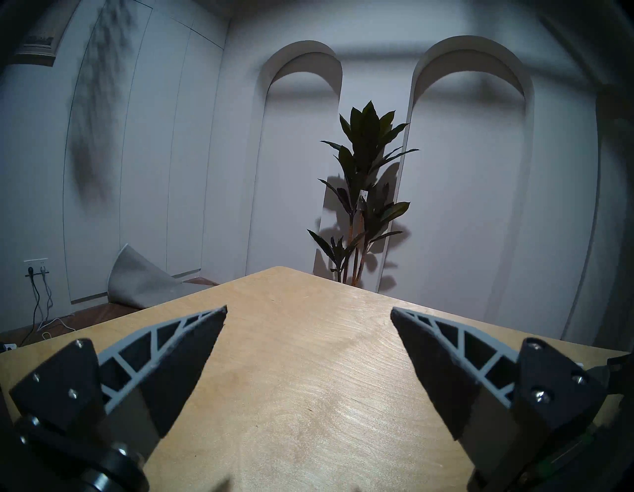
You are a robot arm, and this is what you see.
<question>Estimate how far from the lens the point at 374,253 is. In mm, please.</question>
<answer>1702 mm</answer>
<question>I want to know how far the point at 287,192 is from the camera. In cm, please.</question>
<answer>214.7 cm</answer>
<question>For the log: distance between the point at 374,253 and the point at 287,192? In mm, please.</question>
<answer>961 mm</answer>
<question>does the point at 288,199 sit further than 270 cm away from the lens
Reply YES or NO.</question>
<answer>NO</answer>
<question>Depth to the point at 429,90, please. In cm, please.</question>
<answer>159.0 cm</answer>
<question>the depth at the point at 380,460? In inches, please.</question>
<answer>6.6 in</answer>
